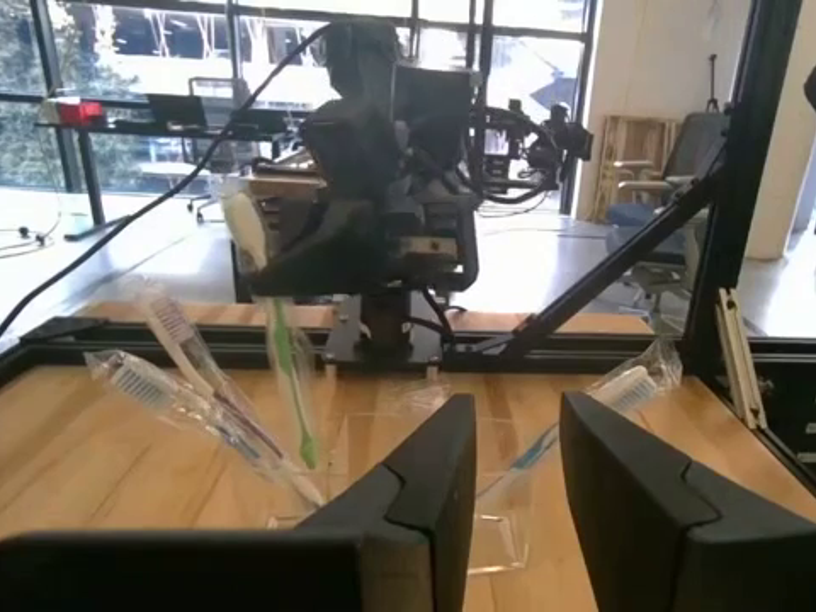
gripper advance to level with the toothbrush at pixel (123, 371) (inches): 5.3
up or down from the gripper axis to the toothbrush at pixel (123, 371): down
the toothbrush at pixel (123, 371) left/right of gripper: left
